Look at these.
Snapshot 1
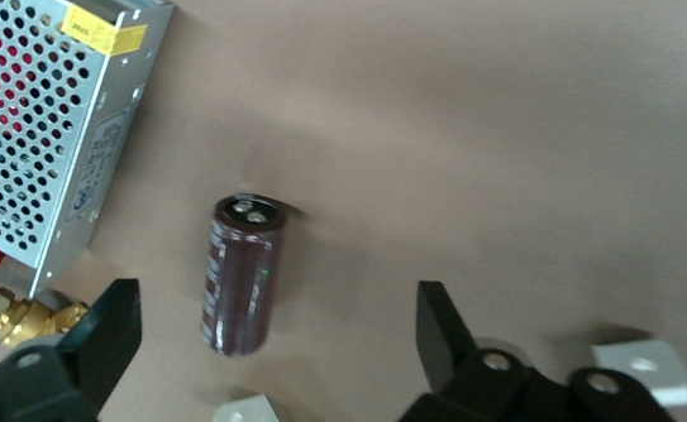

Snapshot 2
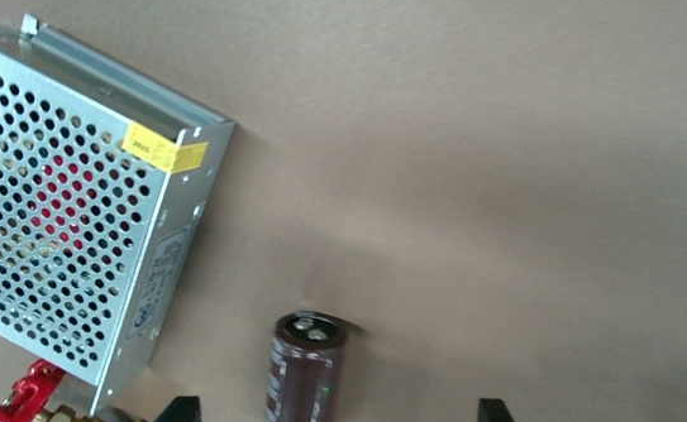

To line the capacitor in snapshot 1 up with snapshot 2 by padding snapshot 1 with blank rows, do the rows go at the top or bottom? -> top
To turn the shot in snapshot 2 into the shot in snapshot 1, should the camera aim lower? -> yes
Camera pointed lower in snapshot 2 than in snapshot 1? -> no
